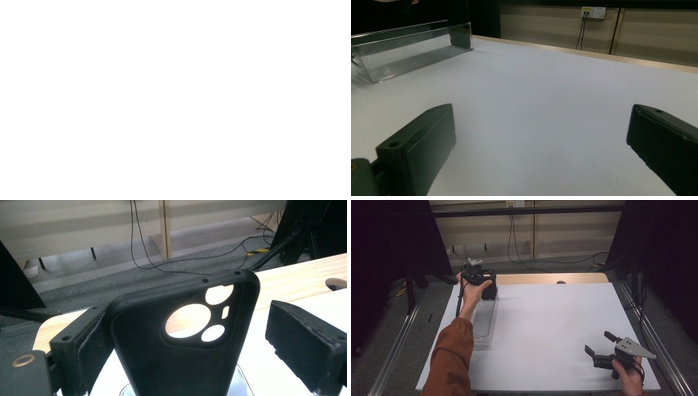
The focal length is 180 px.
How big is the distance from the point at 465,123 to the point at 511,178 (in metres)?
0.104

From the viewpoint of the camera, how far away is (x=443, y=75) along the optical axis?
1.189ft

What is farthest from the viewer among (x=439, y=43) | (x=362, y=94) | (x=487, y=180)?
(x=439, y=43)

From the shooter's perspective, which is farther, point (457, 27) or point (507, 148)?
point (457, 27)

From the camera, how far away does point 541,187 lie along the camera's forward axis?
16.0 cm

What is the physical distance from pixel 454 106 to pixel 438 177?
4.73 inches

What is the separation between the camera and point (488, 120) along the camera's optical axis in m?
0.240

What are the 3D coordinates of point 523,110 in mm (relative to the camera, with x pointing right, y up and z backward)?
(-1, -17, -258)

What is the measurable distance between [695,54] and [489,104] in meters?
1.580

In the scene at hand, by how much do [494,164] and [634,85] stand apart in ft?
0.892

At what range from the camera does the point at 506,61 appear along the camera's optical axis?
41.8 cm

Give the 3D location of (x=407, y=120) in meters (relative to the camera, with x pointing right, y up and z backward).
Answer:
(-0.162, -0.031, -0.244)

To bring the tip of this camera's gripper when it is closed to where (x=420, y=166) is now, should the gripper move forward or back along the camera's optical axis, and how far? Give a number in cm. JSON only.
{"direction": "back", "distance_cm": 5.1}

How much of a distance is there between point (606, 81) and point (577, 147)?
175 millimetres

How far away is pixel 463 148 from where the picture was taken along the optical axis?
20.1cm

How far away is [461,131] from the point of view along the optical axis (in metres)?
0.224

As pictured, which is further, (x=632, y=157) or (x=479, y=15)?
(x=479, y=15)

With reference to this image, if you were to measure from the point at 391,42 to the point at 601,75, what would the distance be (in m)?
0.409

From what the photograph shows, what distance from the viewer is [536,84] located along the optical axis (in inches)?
12.66

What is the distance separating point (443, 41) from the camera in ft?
1.382

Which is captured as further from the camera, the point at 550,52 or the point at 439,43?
the point at 550,52

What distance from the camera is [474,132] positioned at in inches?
8.71

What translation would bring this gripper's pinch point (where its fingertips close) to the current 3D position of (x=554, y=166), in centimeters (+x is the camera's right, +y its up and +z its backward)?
(2.2, -6.0, -6.5)

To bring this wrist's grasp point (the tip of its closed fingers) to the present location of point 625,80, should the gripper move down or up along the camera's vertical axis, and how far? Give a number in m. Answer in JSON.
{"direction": "up", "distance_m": 0.041}

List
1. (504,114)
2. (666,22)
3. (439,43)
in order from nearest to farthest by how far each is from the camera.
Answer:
(504,114) → (439,43) → (666,22)

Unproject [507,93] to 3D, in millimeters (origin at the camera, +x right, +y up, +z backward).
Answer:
(-27, 8, -297)

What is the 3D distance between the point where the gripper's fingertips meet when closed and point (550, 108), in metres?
0.151
